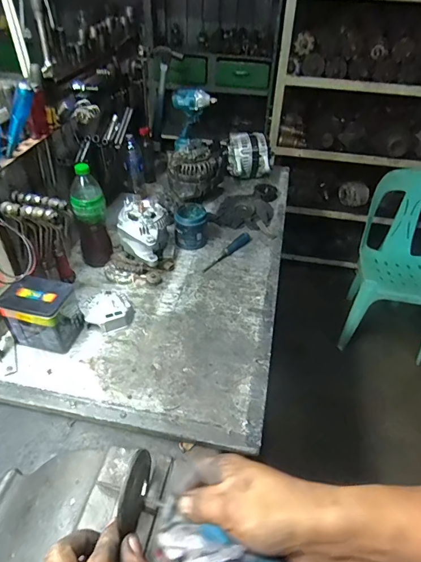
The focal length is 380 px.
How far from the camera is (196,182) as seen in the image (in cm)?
117.4

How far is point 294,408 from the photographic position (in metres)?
2.077

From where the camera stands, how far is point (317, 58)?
5.300ft

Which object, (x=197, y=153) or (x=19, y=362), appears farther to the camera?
(x=197, y=153)

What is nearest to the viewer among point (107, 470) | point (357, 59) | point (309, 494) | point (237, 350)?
point (309, 494)

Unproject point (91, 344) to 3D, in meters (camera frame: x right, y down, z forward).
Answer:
(-0.261, 0.139, 0.827)

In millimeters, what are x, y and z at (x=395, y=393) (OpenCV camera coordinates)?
(928, 562, 1879)

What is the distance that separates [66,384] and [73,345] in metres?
0.100

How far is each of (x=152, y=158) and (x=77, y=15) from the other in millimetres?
1186

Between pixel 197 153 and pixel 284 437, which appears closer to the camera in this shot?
pixel 197 153

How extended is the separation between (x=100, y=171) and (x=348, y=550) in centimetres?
108.3

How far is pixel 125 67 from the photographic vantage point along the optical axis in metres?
1.175

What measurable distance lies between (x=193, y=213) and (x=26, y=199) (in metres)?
0.463

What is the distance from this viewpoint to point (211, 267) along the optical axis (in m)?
1.033

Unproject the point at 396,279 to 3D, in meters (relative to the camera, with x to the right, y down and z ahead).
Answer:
(0.914, -0.010, 1.846)

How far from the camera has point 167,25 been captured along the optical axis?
6.623 ft

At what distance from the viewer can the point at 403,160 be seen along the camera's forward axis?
1893 millimetres

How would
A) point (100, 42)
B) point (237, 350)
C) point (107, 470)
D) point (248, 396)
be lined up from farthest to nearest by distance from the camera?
point (100, 42) → point (237, 350) → point (248, 396) → point (107, 470)

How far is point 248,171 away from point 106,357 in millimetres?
874

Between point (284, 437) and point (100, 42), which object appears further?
point (284, 437)

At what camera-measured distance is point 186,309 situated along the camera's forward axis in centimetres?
91.6

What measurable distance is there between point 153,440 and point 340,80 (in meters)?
1.650

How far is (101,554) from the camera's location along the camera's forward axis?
30.4cm
